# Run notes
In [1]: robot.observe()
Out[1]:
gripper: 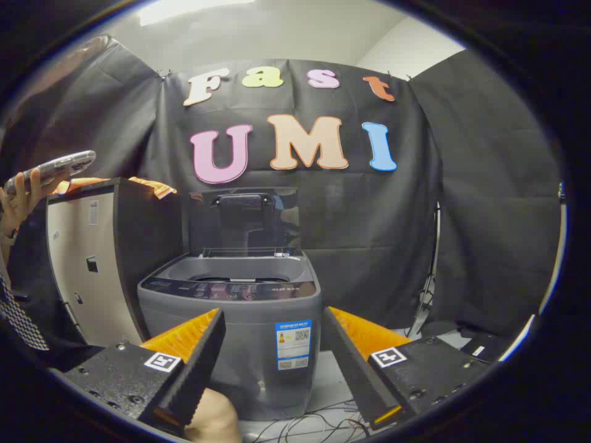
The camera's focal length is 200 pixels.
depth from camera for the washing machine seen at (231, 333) about 27.7 cm
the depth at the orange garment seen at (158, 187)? about 42.2 cm
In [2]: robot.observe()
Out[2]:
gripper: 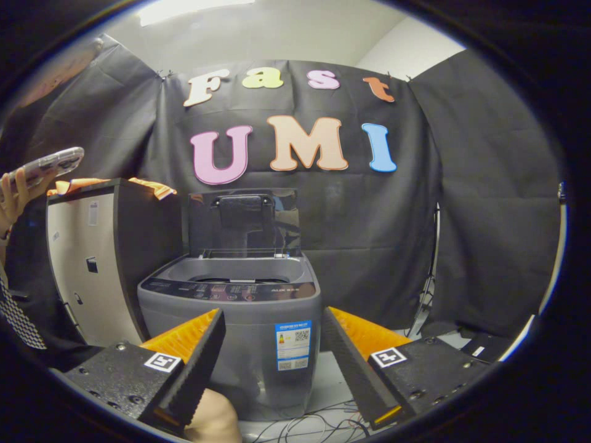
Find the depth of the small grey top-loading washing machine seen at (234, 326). about 27.8 cm
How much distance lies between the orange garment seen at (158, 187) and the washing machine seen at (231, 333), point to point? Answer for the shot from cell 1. about 42.6 cm
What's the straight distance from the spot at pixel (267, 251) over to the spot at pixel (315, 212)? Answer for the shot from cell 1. about 30.6 cm
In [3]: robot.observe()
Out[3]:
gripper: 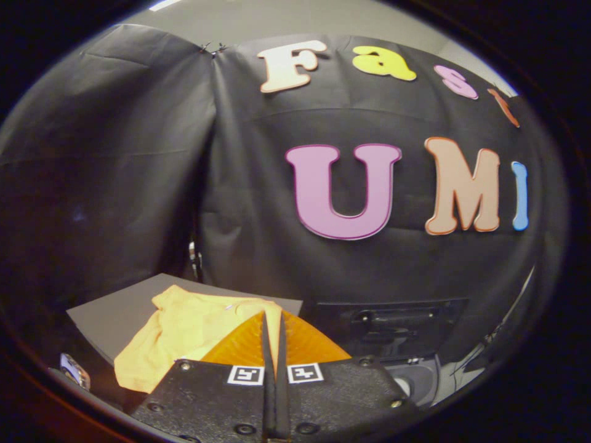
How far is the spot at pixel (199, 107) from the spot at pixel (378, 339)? about 86.8 cm
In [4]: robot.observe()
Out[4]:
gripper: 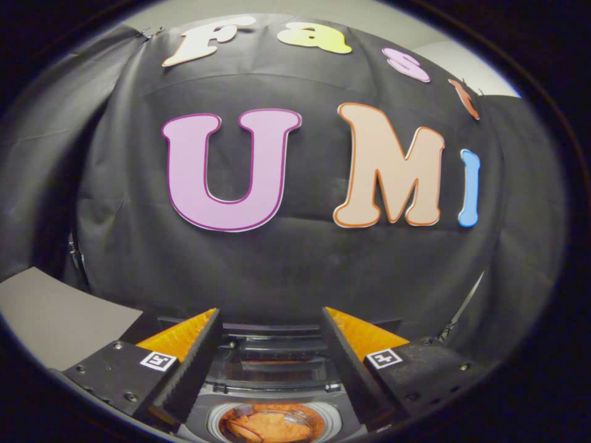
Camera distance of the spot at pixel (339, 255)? about 42.9 cm
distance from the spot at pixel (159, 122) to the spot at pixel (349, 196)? about 47.9 cm
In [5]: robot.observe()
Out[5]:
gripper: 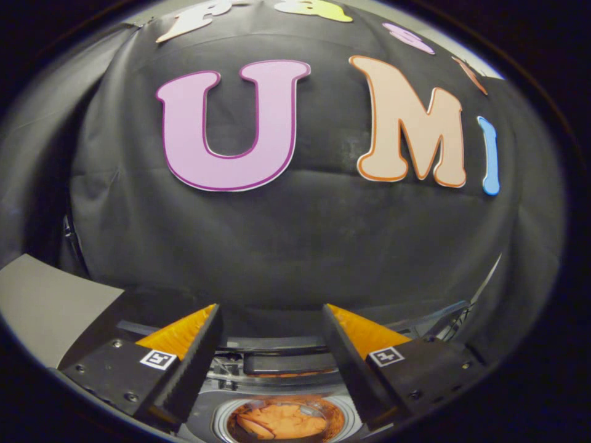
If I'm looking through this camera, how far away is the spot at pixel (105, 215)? about 33.8 cm
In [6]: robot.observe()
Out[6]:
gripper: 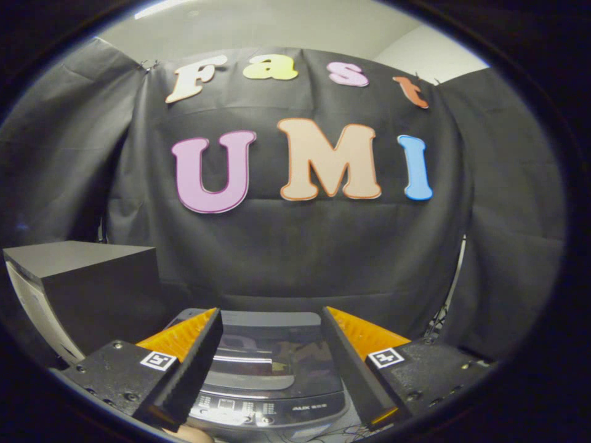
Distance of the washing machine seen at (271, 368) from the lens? about 26.2 cm
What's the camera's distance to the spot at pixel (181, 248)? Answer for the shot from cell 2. about 56.5 cm
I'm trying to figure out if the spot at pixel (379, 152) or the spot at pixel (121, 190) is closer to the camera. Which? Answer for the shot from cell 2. the spot at pixel (121, 190)
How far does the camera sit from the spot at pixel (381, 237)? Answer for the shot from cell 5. about 37.9 cm
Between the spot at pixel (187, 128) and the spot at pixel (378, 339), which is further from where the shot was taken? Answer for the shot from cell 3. the spot at pixel (187, 128)
